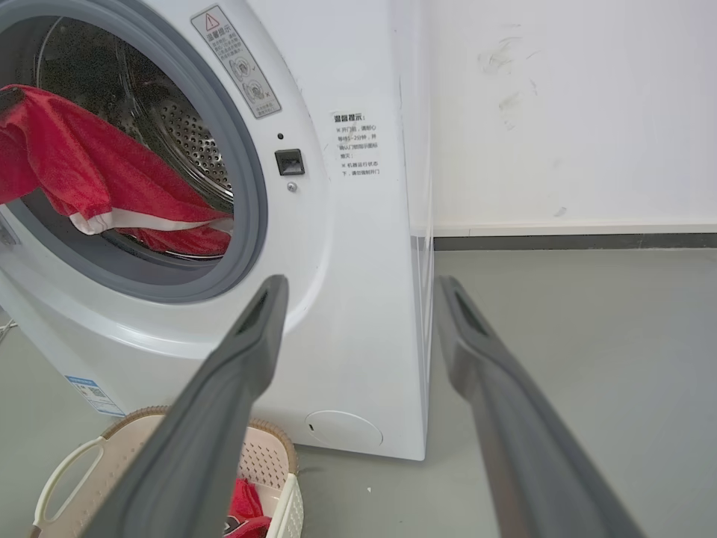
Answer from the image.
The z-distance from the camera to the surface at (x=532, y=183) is 849 millimetres.
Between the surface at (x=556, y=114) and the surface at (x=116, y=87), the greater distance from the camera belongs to the surface at (x=556, y=114).
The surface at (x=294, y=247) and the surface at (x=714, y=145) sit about 896 millimetres from each other.
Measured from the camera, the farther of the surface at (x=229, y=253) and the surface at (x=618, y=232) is the surface at (x=618, y=232).
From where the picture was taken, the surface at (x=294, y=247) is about 363 millimetres away.
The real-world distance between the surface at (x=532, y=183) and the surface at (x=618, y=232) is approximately 239 millimetres.
